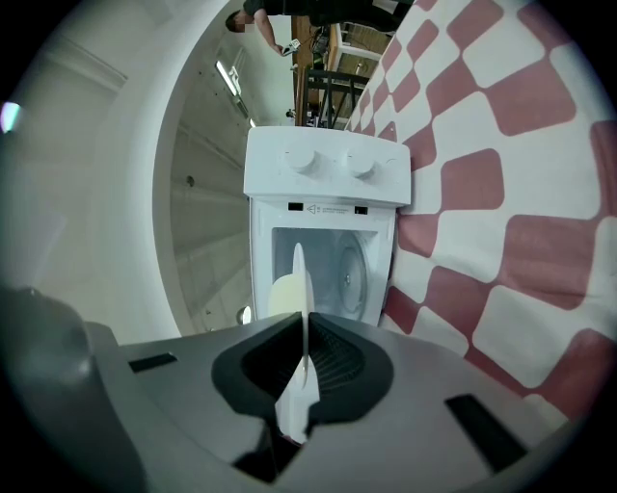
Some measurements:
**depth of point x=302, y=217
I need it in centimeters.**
Point x=302, y=217 sits about 21.5 centimeters away.

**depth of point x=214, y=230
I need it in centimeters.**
Point x=214, y=230 sits about 387.1 centimeters away.

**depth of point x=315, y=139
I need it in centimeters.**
Point x=315, y=139 sits about 16.6 centimeters away.

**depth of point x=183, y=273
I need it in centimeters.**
Point x=183, y=273 sits about 261.7 centimeters away.

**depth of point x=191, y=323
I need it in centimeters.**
Point x=191, y=323 sits about 122.7 centimeters away.

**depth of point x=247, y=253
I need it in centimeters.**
Point x=247, y=253 sits about 619.6 centimeters away.

